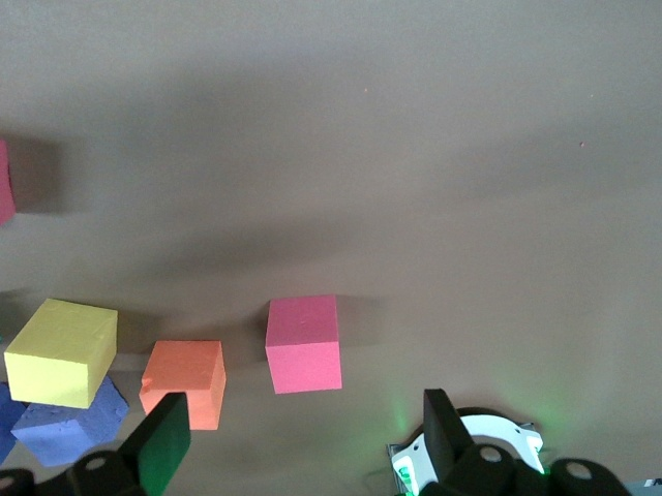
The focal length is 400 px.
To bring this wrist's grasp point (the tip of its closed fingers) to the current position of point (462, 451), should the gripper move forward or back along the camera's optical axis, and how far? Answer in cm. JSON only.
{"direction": "back", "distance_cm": 5.2}

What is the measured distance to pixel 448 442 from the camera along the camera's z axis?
116mm

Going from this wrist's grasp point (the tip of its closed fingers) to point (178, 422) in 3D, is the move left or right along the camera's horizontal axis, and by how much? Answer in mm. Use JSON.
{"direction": "left", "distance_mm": 43}

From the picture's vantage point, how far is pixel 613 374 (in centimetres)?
45.7

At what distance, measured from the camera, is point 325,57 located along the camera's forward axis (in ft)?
0.854

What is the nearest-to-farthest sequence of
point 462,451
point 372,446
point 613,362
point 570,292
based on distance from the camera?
point 462,451
point 570,292
point 613,362
point 372,446

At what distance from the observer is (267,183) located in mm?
307

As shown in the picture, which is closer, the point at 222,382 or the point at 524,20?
the point at 524,20

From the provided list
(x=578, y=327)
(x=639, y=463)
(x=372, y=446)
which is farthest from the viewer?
(x=639, y=463)

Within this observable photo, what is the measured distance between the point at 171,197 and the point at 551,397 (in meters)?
0.474

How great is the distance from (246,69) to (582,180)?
0.271 meters

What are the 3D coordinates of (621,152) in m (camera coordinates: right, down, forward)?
(0.223, -0.075, 0.307)

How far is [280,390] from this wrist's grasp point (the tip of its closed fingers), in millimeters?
200

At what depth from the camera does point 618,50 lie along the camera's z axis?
26.7cm

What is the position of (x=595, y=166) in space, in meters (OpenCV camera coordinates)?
(0.207, -0.065, 0.313)

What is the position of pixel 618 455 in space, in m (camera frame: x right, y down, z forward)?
(0.398, 0.288, 0.555)

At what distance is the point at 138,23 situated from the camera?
24.5 cm

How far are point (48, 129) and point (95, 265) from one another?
4.55 inches

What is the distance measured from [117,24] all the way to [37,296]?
0.248m

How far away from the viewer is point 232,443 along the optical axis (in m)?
0.492

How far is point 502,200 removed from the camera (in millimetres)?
326

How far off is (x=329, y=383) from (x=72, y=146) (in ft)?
0.892

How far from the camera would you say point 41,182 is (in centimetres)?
29.7

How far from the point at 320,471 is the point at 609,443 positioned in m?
0.395

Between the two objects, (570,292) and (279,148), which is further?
(570,292)

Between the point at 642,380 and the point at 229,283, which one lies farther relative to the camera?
the point at 642,380

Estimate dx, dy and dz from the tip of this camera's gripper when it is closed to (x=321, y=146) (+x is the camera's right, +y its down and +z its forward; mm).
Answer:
(2, -135, 129)
